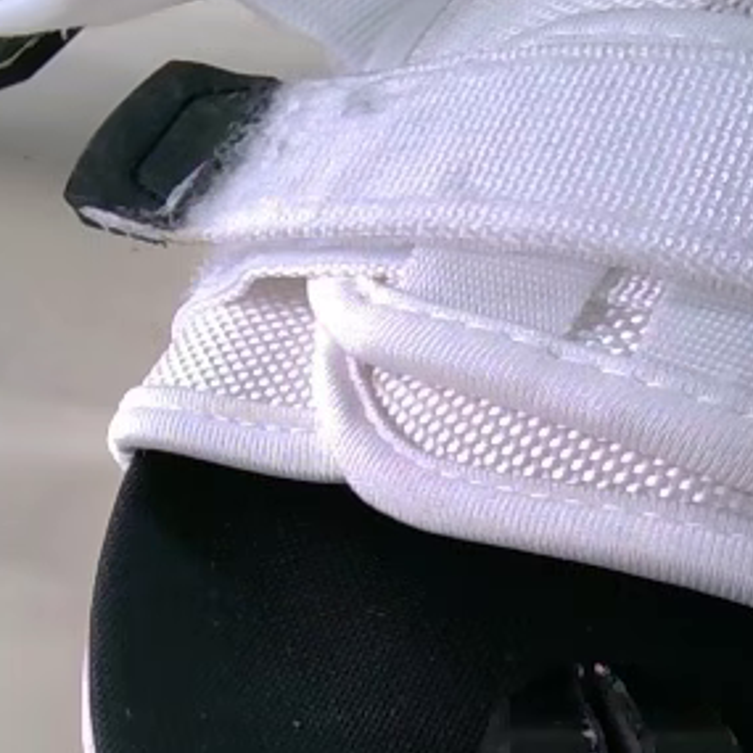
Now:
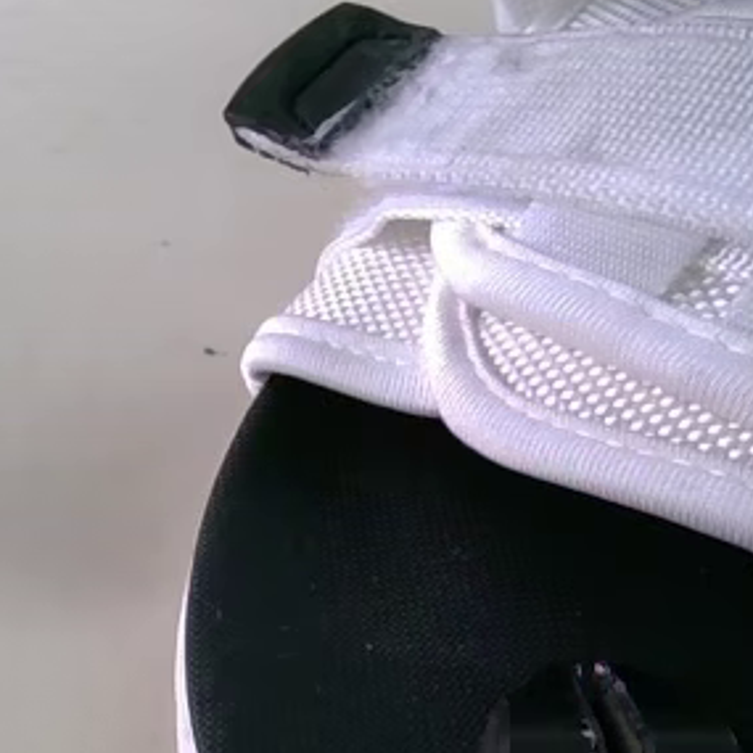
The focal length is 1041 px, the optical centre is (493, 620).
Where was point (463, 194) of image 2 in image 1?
[337, 247]
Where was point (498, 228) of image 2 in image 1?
[380, 279]
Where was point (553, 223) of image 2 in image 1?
[439, 268]
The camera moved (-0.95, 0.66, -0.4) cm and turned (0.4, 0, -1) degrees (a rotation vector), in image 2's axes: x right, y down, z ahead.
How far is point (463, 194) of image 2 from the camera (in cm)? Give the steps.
Same point in image 1: (337, 247)
Lens distortion: small
Corrected for the turn = (337, 247) rotated by (-0.4, 0, 1) degrees = (344, 253)
Parallax in x = 344 - 463 = -119 px
Pixels from centre = 344 - 493 = -149 px
Depth = (focal length · move right - pixels from centre · move ahead) / parallax = (1041 · (-0.95) - (-149) · (-0.4)) / (-119) = (-988.95 - 59.6) / (-119) = -1048.55 / (-119) = 8.8 cm
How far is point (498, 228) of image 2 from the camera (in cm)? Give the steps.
Same point in image 1: (380, 279)
Lens distortion: small
Corrected for the turn = (380, 279) rotated by (-0.4, 0, 1) degrees = (386, 285)
Parallax in x = 386 - 498 = -112 px
Pixels from centre = 386 - 493 = -107 px
Depth = (focal length · move right - pixels from centre · move ahead) / parallax = (1041 · (-0.95) - (-107) · (-0.4)) / (-112) = (-988.95 - 42.8) / (-112) = -1031.75 / (-112) = 9.2 cm
